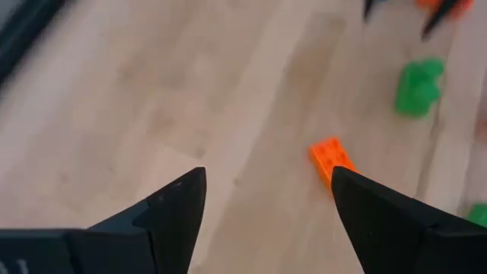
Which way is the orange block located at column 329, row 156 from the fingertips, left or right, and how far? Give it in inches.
3.0 inches right, roughly.

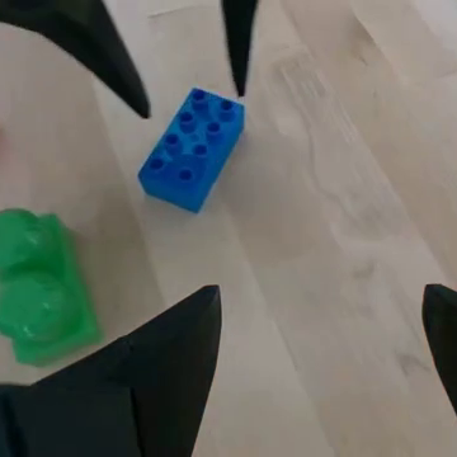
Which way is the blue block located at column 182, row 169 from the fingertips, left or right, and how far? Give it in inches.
2.3 inches left, roughly.

